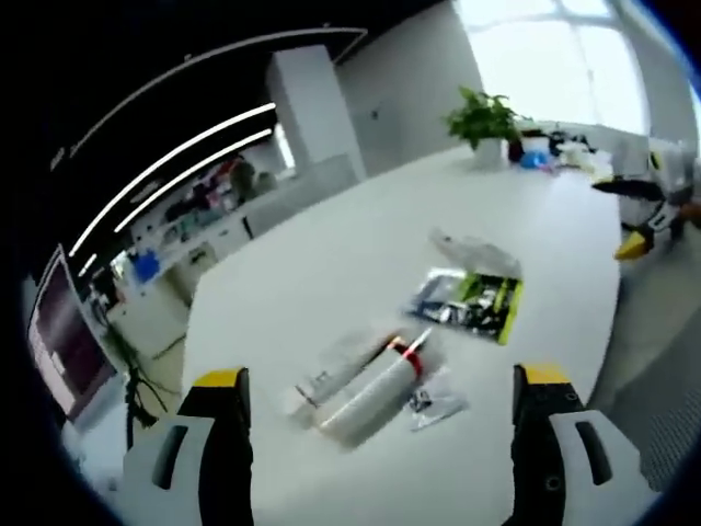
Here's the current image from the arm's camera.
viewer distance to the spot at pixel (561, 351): 0.192 m
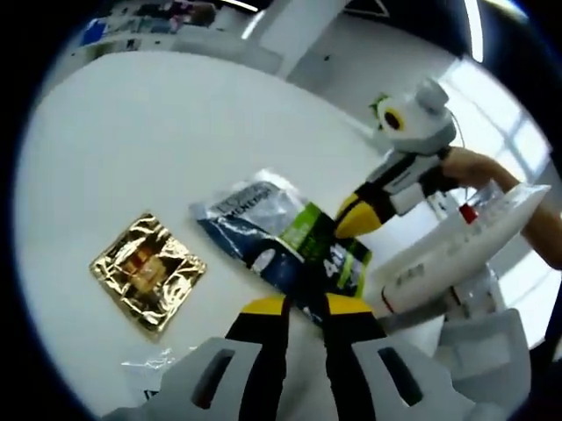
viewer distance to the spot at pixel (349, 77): 2.066 m
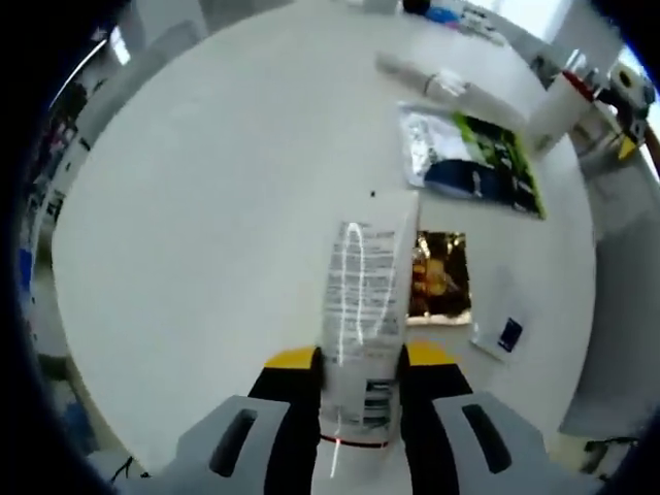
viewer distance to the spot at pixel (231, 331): 0.123 m
